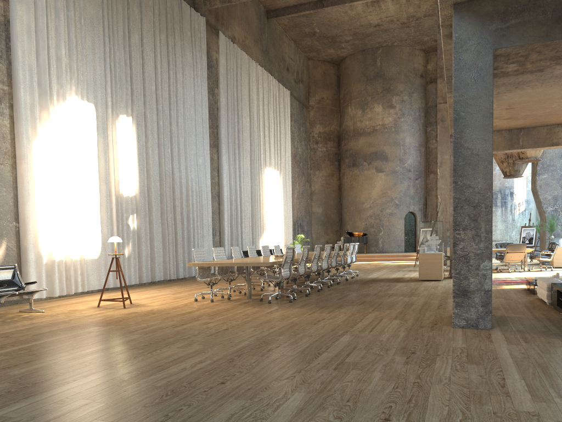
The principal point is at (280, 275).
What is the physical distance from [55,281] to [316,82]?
22319mm

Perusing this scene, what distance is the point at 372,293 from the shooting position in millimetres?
10032

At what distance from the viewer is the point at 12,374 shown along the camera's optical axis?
168 inches

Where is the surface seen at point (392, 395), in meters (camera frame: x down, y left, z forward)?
(0.85, -0.80, 3.44)

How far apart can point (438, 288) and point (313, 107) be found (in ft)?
66.3

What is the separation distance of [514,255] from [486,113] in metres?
10.2

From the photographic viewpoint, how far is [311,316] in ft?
23.3

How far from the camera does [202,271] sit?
30.9 ft

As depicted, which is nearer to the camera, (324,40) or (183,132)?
(183,132)

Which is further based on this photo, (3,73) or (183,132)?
(183,132)

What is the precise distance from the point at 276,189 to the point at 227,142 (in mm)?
5140

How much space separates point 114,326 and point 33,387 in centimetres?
288

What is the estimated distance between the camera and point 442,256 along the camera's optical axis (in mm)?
12366

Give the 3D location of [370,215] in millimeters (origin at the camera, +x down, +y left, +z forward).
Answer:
(-3410, -5022, 27158)

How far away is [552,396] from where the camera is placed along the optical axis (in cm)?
332

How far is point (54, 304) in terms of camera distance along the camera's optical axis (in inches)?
373

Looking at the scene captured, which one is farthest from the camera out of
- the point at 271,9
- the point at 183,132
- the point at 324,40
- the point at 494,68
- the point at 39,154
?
the point at 324,40

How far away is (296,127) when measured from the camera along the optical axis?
85.0 feet

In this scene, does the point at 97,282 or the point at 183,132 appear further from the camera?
the point at 183,132

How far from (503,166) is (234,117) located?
11.7m

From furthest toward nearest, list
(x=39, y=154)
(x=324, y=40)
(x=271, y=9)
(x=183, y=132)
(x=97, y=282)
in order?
(x=324, y=40)
(x=271, y=9)
(x=183, y=132)
(x=97, y=282)
(x=39, y=154)

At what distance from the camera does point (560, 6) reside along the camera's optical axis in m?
5.31

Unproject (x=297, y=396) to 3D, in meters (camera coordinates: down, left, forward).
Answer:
(0.86, -0.12, 3.45)
